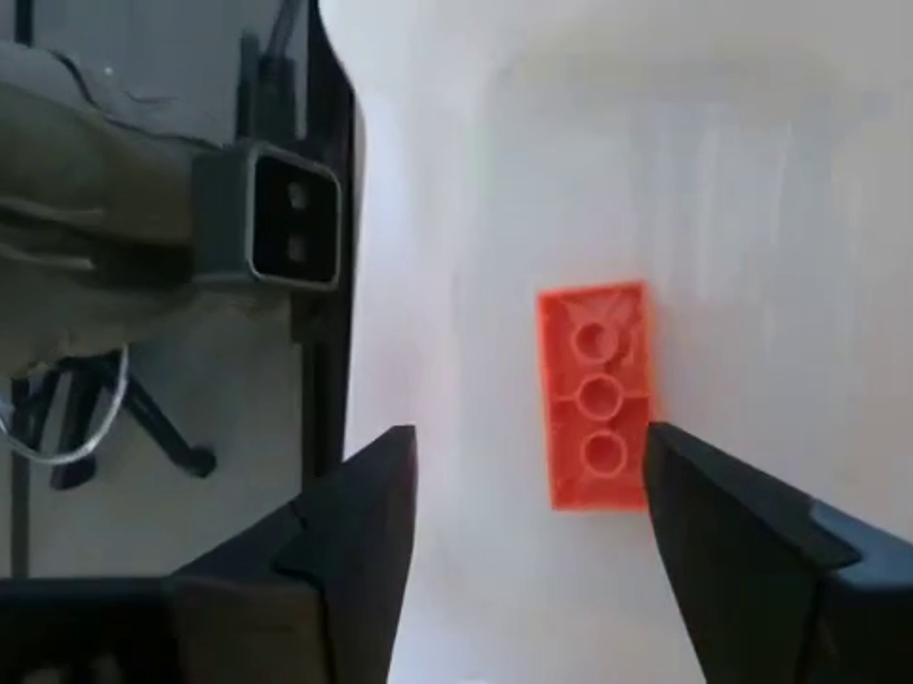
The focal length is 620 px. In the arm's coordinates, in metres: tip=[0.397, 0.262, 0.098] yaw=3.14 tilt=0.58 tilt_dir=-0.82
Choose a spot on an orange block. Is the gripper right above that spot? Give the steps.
Orange block: at (594, 323)
Going straight down, the gripper lands at: (603, 425)
Gap right in the image ≈ -0.002 m
Gap up in the image ≈ 0.027 m
Image right, in the arm's axes = (cos(yaw), sin(yaw)) = (cos(3.14), sin(3.14)) = (-1.000, 0.002)
Image up, in the arm's axes = (-sin(yaw), cos(yaw)) = (-0.002, -1.000)
Move = gap right × image right + gap up × image up = -0.002 × (-1.000, 0.002) + 0.027 × (-0.002, -1.000) = (0.002, -0.027) m
Goal = tip + move = (0.397, 0.262) + (0.002, -0.027) = (0.399, 0.235) m
Length of the move = √(0.002² + (-0.027)²) = 0.027 m
Lined up (within 0.02 m)? 0.027 ≥ 0.02, so no
